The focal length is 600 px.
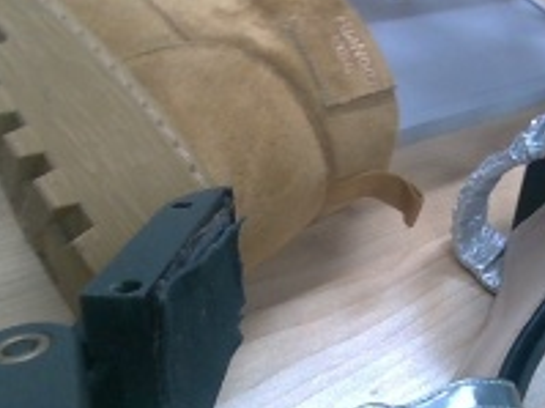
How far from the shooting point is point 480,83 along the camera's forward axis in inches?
14.37

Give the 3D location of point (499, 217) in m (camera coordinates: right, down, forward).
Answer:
(0.118, 0.007, 0.296)

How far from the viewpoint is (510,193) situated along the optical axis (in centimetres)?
30.9

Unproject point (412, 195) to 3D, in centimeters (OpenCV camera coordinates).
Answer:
(5.7, -0.3, 23.6)

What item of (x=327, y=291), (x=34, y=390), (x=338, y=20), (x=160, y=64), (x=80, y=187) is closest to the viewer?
(x=34, y=390)

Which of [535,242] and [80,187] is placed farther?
[535,242]

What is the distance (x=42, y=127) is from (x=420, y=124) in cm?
21.2

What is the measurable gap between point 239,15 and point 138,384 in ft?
0.583

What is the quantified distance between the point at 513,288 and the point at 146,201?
14.4 centimetres

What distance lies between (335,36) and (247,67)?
0.038m

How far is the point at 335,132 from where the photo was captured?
22.3 centimetres

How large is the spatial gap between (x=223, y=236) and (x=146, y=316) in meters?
0.028

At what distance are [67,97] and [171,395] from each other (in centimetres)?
13.6

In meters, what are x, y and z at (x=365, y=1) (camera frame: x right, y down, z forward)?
(0.067, -0.144, 0.427)

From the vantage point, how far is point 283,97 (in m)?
0.216

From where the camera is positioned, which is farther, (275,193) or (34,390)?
(275,193)

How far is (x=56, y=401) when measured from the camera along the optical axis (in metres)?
0.066

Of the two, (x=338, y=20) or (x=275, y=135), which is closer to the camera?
(x=275, y=135)

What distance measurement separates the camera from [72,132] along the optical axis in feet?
0.604

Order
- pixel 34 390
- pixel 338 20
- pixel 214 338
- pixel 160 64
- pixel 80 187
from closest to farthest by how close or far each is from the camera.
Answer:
1. pixel 34 390
2. pixel 214 338
3. pixel 80 187
4. pixel 160 64
5. pixel 338 20

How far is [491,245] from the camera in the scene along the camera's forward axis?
0.268 m

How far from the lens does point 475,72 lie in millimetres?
374

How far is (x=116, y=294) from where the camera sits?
7.6 cm
